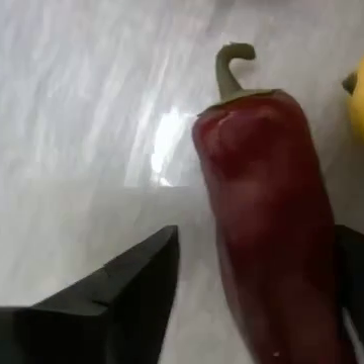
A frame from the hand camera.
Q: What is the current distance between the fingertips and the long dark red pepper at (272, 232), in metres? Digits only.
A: 0.021
